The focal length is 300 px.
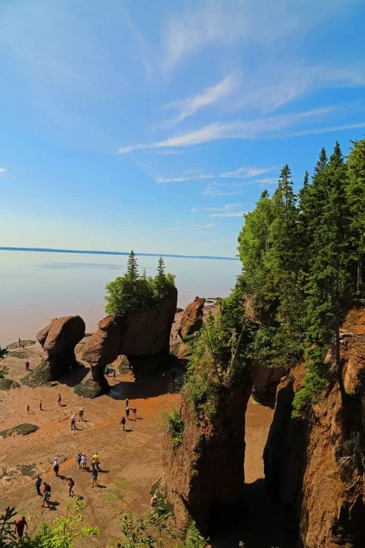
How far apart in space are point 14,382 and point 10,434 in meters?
9.67

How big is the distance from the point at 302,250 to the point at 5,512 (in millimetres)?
22042

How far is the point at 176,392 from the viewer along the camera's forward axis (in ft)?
99.8

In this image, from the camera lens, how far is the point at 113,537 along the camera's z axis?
47.7 ft

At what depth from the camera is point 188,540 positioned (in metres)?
8.62

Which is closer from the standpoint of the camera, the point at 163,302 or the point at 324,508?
the point at 324,508

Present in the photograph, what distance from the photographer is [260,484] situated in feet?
57.6

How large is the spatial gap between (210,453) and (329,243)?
11.4 metres

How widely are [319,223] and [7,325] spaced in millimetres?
52406

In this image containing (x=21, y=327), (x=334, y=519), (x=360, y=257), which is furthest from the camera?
(x=21, y=327)

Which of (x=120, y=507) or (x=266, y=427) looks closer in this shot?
(x=120, y=507)

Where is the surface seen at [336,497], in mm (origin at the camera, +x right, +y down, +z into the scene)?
(5595, 8110, 10820)

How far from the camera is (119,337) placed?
31203mm

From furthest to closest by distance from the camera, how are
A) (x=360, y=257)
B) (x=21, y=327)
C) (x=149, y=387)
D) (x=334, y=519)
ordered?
1. (x=21, y=327)
2. (x=149, y=387)
3. (x=360, y=257)
4. (x=334, y=519)

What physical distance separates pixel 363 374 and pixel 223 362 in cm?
596

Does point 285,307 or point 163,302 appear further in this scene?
point 163,302

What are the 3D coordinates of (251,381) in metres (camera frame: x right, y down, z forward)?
(3.52, 5.46, 15.18)

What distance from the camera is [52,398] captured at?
29188 mm

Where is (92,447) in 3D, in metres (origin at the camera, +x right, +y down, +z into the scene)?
(-6.62, 12.67, 21.81)

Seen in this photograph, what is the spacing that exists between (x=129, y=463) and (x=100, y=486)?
250 cm

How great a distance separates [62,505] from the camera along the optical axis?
16516 millimetres

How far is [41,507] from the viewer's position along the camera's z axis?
645 inches

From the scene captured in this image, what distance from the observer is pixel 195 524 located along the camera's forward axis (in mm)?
14102
